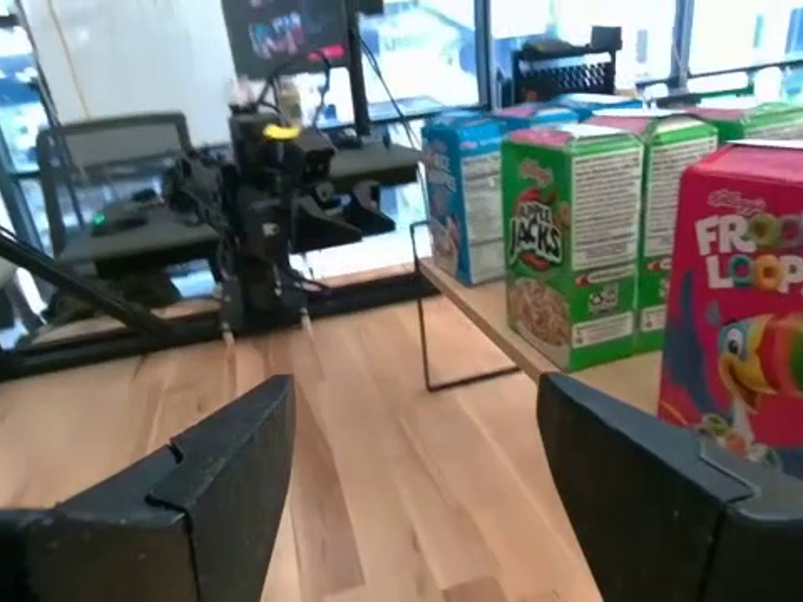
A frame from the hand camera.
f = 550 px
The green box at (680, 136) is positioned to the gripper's right.
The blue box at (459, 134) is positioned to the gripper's right.
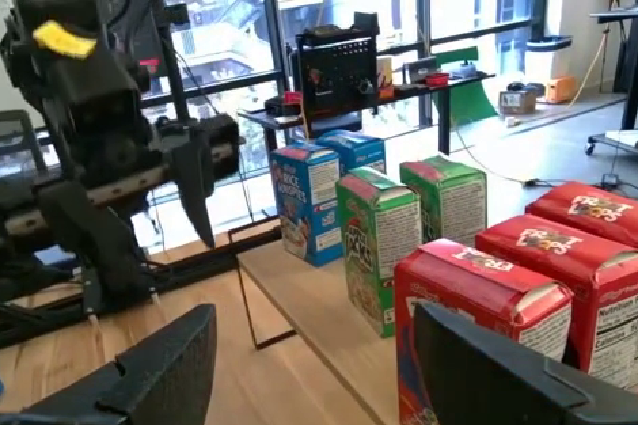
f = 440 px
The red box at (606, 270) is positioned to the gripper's right.
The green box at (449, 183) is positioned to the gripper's right.
